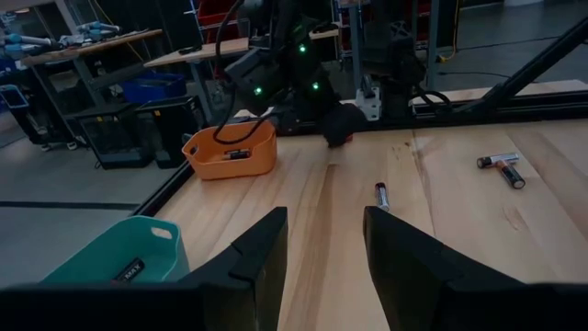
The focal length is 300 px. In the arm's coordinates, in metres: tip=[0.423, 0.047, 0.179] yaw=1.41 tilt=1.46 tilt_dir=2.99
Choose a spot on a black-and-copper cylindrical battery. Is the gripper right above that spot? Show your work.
Black-and-copper cylindrical battery: at (515, 180)
Going straight down, the gripper lands: below the picture
Gap right in the picture: about 0.237 m
Gap up in the picture: about 0.223 m
Picture right, in the arm's axes = (cos(yaw), sin(yaw)) = (cos(1.41), sin(1.41)) = (0.160, 0.987)
Picture up, in the arm's axes = (-sin(yaw), cos(yaw)) = (-0.987, 0.160)
Move = gap right * picture right + gap up * picture up = 0.237 * (0.160, 0.987) + 0.223 * (-0.987, 0.160) = (-0.182, 0.270) m
Goal = tip + move = (0.423, 0.047) + (-0.182, 0.270) = (0.241, 0.317) m
Distance to move = sqrt((-0.182)^2 + 0.270^2) = 0.326 m
Lined up (within 0.02 m)? 0.326 >= 0.02, so no
